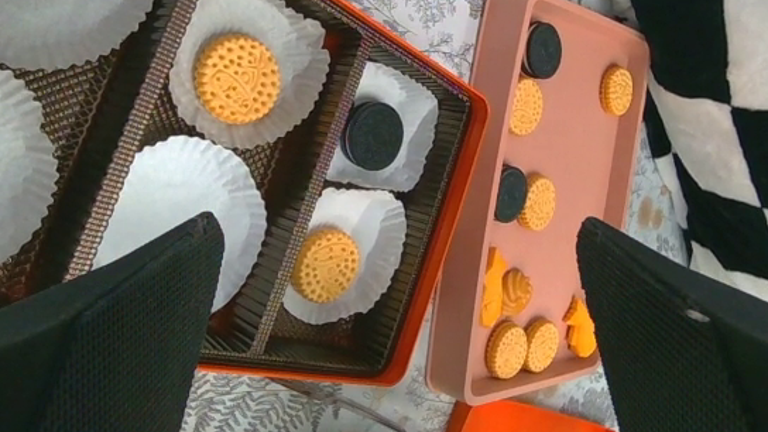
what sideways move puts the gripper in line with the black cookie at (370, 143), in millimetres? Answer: 24 mm to the left.
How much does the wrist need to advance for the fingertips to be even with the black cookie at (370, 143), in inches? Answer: 7.0 in.
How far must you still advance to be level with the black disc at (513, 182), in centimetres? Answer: 21.0 cm.
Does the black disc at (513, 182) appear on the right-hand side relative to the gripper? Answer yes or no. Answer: Yes.
